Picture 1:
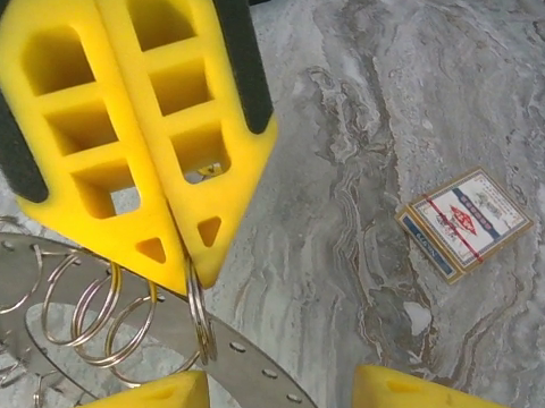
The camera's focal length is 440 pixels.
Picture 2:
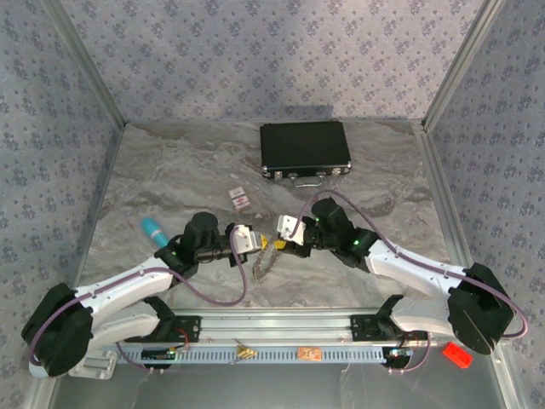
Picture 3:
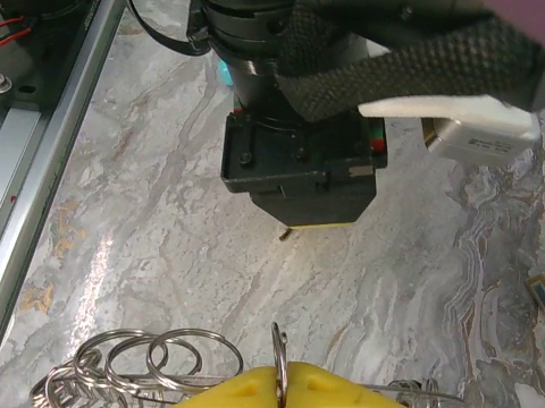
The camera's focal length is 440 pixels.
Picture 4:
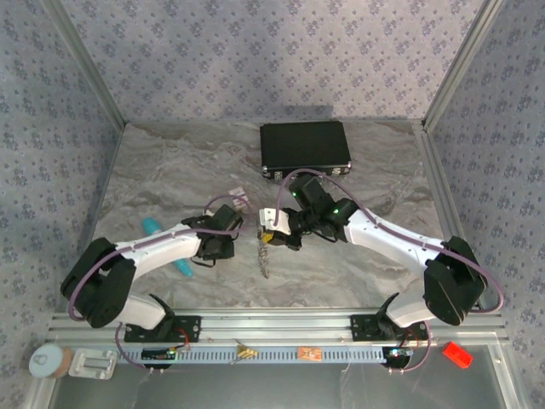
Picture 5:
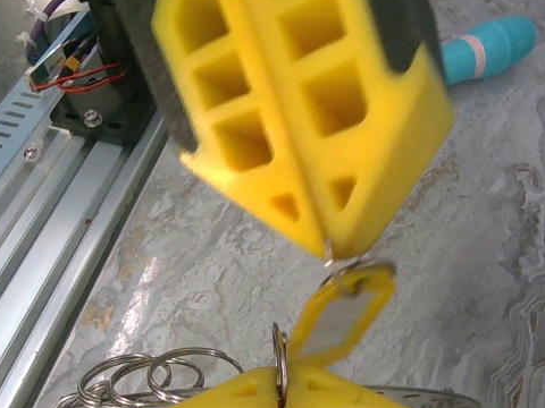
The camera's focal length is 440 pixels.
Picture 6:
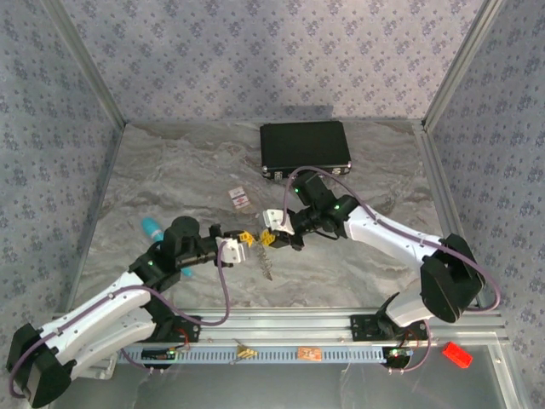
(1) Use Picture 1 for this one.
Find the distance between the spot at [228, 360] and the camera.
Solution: 4.4 inches.
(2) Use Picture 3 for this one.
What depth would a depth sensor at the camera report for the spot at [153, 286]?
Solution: 10.0 inches.
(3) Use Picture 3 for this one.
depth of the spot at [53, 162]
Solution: 11.4 inches.
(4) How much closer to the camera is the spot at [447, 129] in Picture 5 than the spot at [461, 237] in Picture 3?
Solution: 7.7 inches.
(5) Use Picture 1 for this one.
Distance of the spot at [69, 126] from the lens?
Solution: 3.3 inches.
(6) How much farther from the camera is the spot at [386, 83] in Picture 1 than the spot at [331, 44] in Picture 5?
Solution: 12.8 inches.
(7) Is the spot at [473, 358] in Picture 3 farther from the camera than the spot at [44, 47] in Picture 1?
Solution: Yes.
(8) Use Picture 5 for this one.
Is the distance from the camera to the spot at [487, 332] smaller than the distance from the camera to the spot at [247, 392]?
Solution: No.
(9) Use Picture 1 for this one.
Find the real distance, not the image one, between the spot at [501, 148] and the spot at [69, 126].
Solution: 15.3 inches.
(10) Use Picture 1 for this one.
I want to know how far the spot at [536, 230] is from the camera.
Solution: 13.5 inches.
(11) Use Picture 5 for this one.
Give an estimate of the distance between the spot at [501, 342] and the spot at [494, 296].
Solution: 1.2 inches.
